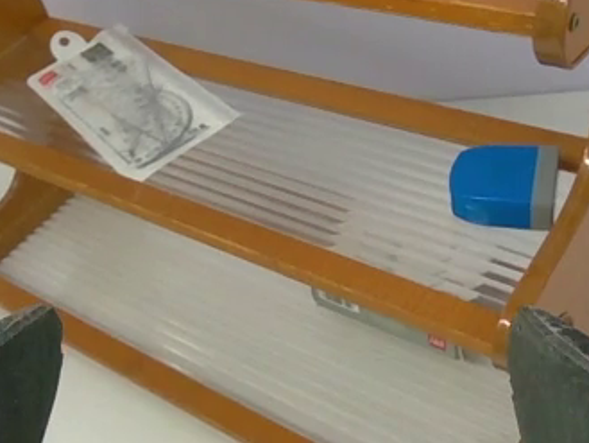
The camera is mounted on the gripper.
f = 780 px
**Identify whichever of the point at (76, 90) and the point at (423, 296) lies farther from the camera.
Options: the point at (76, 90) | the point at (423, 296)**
the point at (76, 90)

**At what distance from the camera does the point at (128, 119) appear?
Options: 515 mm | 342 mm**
515 mm

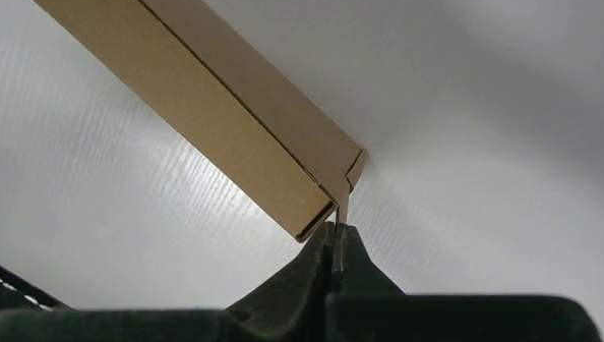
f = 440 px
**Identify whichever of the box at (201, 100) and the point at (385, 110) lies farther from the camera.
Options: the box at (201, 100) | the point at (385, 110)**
the point at (385, 110)

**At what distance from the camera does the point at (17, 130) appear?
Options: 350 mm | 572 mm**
350 mm

